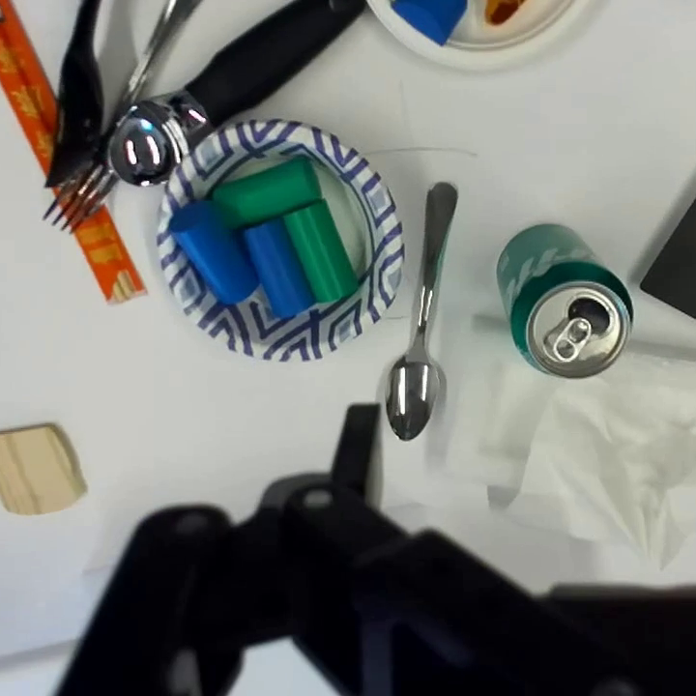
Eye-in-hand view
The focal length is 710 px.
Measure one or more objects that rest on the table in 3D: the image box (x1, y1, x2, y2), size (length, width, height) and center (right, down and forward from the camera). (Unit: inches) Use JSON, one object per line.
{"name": "green soda can", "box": [497, 224, 633, 378], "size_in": [2.6, 2.3, 5.2], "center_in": [4.8, -1.4, 15.9]}
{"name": "patterned paper bowl", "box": [156, 120, 404, 362], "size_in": [5.8, 5.7, 1.7], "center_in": [-1.5, -2.7, 18.1]}

